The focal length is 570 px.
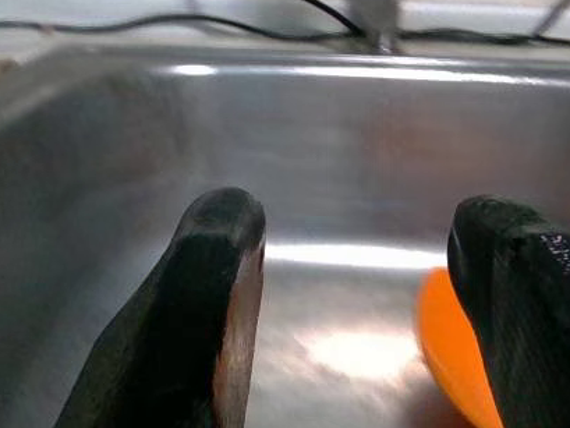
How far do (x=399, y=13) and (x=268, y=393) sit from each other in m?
0.298

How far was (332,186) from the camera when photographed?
477 mm

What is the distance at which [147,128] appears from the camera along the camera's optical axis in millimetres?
430

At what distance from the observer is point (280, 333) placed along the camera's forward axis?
429 mm

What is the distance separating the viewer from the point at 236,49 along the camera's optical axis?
0.454m

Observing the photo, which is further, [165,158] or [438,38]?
[438,38]

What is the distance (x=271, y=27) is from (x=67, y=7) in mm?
191

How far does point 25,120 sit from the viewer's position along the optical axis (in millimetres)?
342

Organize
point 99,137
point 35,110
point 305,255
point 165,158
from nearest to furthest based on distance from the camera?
point 35,110, point 99,137, point 165,158, point 305,255

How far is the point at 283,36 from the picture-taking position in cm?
50.1

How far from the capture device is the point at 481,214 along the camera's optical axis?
0.089 metres

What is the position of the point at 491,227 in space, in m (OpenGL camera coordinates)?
(0.032, -0.002, -0.083)

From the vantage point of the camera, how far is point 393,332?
1.399ft

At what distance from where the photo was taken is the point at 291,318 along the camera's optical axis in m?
0.441

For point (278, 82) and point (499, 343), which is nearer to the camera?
point (499, 343)

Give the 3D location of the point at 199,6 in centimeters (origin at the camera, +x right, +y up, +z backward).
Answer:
(-8.0, 19.7, -51.4)

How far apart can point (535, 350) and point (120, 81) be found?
0.393 metres

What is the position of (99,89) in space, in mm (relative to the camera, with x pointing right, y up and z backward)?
(-133, 90, -400)

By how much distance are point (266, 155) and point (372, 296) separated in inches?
5.74

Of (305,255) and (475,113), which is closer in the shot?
(475,113)

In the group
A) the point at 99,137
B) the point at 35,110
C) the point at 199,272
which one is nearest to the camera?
the point at 199,272

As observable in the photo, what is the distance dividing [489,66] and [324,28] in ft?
0.512
